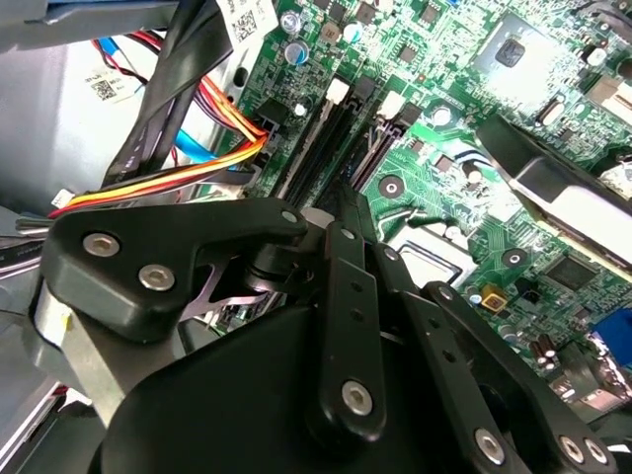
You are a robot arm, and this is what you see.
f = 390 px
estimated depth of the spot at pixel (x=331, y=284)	88 mm.
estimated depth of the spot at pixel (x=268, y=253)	109 mm.
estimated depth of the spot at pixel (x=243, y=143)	151 mm.
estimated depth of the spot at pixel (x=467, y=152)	171 mm.
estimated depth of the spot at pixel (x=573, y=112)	159 mm.
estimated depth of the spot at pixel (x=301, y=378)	71 mm.
